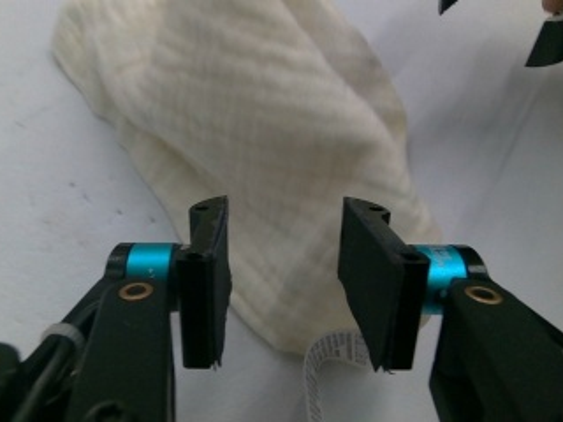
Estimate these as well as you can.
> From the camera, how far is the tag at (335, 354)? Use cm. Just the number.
12.9
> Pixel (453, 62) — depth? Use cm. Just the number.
26.6
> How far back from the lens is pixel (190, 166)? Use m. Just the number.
0.161
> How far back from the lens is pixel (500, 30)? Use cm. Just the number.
30.5
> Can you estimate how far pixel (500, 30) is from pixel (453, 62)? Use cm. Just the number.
7.5
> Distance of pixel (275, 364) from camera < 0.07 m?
no
